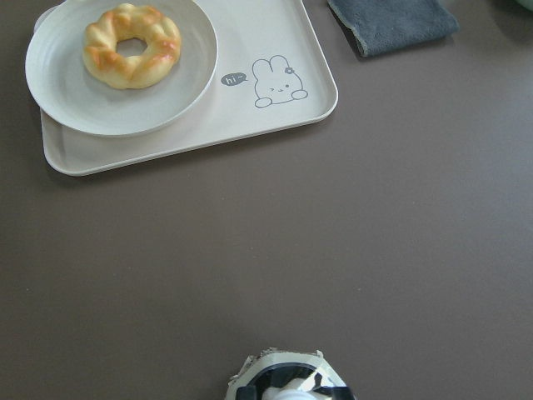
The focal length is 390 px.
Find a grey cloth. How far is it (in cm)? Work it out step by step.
Location: (384, 25)
Endpoints: (350, 28), (458, 28)
Size in the image = 458 - 350 = 108 px
Physical size: about 12.5 cm
Distance = focal length * physical size / size in the image = 390 * 12.5 / 108 = 45.1 cm
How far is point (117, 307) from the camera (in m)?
0.344
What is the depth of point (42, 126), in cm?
39.0
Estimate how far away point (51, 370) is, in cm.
32.5
